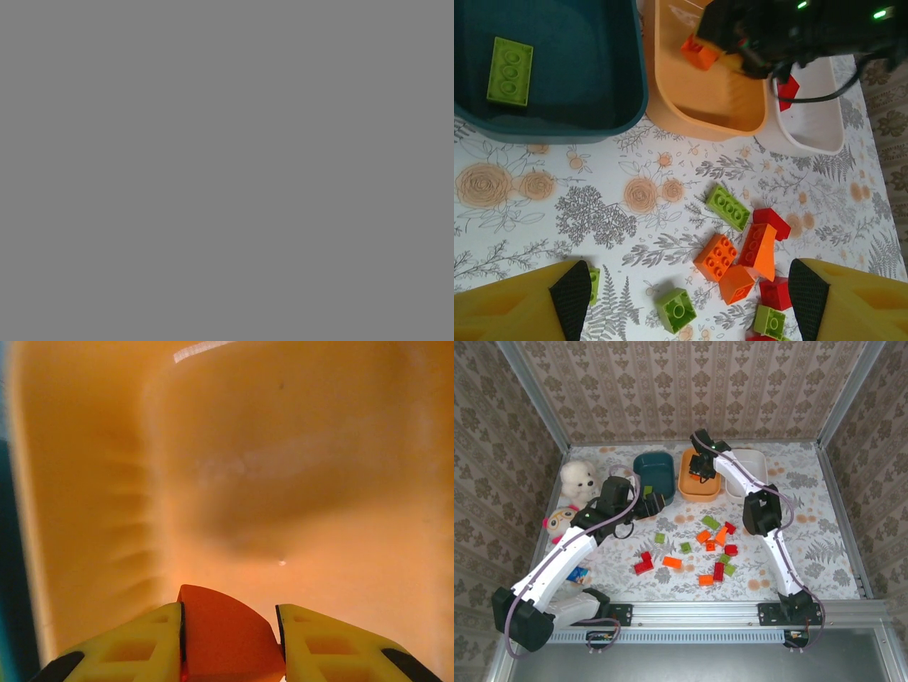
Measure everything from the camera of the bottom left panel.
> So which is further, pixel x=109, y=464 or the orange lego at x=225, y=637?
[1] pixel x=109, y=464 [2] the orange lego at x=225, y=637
[1]
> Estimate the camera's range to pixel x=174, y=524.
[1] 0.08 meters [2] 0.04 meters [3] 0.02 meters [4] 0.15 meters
[4]
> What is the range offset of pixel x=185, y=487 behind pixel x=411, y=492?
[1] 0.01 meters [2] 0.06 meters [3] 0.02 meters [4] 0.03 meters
[4]
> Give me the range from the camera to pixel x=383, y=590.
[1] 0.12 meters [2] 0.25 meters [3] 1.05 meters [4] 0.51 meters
[1]
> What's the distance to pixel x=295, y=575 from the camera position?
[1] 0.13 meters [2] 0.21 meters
[1]
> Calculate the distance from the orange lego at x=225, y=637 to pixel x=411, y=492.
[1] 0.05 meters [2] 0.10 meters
[2]
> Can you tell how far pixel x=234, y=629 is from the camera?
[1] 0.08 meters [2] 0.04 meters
[1]
